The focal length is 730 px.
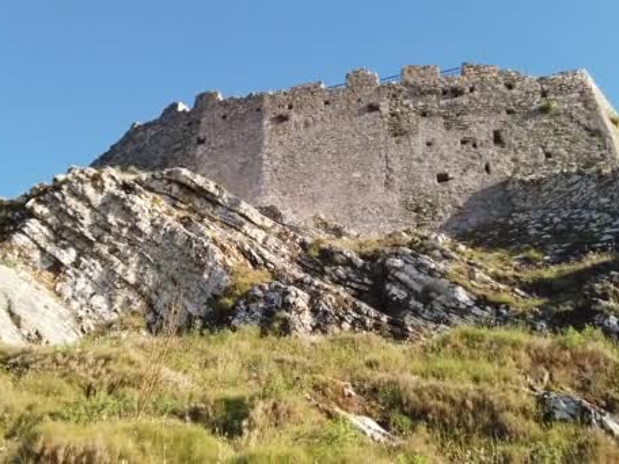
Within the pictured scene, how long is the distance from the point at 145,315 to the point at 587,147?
45.8 feet

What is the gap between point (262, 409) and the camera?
6086mm

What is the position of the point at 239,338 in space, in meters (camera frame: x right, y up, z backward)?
(-0.96, -1.45, -9.93)

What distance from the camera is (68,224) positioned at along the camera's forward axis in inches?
496

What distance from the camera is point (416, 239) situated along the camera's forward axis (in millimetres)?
14258

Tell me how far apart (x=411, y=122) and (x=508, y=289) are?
9977 millimetres

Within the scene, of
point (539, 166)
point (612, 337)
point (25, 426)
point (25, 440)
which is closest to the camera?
point (25, 440)

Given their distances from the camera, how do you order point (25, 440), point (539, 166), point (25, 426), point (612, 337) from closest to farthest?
point (25, 440)
point (25, 426)
point (612, 337)
point (539, 166)

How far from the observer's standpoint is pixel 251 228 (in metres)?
13.6

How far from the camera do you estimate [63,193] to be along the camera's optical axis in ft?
43.1

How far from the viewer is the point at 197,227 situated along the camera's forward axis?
1303cm

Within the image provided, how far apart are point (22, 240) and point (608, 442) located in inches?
376

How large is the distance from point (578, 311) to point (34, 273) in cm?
832

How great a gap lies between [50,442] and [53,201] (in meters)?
8.94

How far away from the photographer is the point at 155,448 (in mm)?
4980

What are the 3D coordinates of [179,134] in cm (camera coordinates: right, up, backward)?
(-420, 315, -2351)

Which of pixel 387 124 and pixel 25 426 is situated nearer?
pixel 25 426

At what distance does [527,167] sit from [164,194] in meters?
10.4

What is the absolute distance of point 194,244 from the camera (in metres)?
12.5

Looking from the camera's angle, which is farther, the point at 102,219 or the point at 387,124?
the point at 387,124

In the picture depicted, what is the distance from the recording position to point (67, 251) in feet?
39.8

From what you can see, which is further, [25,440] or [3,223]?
[3,223]

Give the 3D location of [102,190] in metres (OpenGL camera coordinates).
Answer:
(-3.84, 0.77, -13.43)
